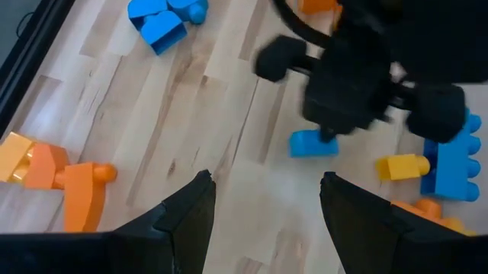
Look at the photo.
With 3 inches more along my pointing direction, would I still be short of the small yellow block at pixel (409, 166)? Yes.
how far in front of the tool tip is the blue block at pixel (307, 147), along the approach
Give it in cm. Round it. Approx. 20 centimeters.
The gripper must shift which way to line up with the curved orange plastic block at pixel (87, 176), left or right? Left.
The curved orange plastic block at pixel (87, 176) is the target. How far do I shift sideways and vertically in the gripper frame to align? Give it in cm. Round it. 23 centimeters left; 11 centimeters down.
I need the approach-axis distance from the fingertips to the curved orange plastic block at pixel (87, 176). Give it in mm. Approx. 198 millimeters.
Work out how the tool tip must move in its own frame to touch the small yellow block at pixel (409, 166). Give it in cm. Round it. 20 centimeters right; 9 centimeters down; 19 centimeters forward.
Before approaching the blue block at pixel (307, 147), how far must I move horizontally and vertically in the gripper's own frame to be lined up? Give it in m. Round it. 0.07 meters right; 0.06 meters down.
